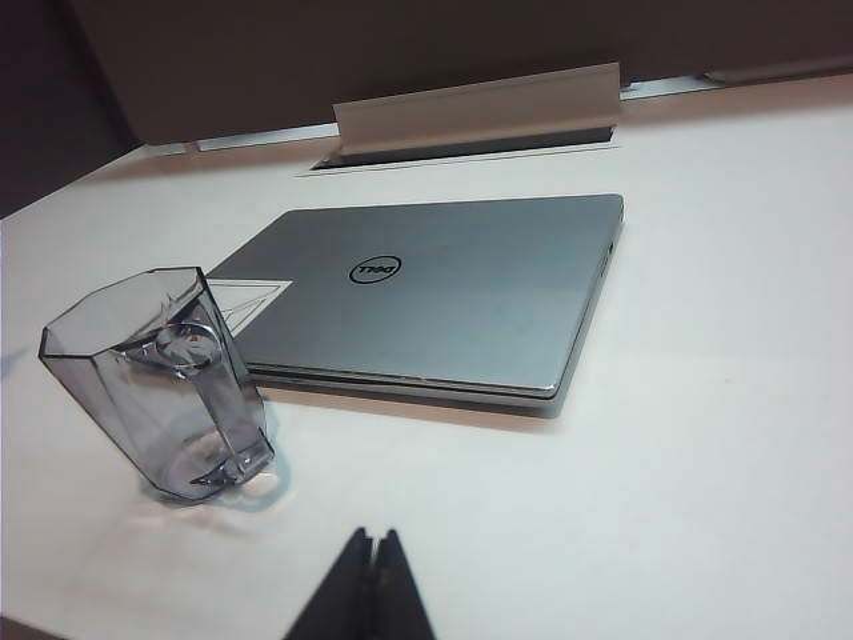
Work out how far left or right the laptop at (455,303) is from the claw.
Right: 1.7 centimeters.
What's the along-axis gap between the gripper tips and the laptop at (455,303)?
26.9 centimeters.
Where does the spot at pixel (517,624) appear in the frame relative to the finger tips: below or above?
Below.
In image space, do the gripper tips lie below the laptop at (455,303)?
Yes.
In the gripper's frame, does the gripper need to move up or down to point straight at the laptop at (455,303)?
Down.
